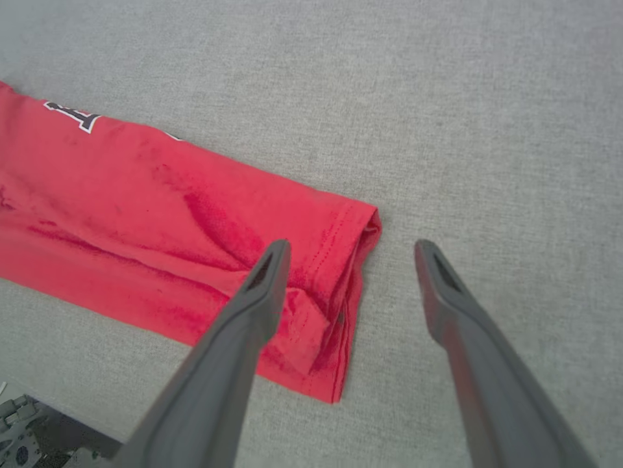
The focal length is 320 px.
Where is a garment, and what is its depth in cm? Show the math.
Position in the image: (95, 210)
Edges: (110, 316), (173, 137)
Apparent span = √((173 - 110)² + (316 - 137)²) = 190 px
Physical span ≈ 13.0 cm
Distance = focal length · physical span / apparent span = 320 · 13.0 / 190 = 21.9 cm
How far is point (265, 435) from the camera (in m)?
0.178
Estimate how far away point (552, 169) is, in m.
0.177
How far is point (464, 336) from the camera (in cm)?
7.3
